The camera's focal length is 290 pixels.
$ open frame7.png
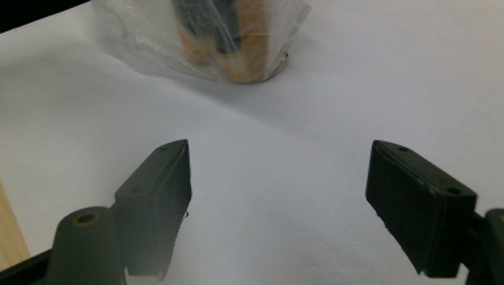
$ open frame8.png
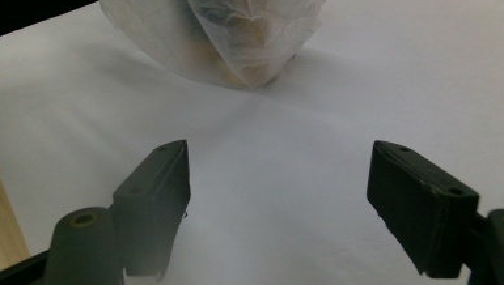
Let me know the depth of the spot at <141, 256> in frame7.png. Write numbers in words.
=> Seven centimetres
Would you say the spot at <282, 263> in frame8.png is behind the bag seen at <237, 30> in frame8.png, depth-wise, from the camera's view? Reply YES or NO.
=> NO
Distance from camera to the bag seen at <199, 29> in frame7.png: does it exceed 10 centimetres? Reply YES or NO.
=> YES
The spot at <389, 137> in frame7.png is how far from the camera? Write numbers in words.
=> Twenty centimetres
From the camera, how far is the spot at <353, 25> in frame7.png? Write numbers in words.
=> Thirty-two centimetres
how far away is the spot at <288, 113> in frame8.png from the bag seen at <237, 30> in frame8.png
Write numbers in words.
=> Eight centimetres
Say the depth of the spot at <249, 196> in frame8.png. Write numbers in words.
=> Eighteen centimetres
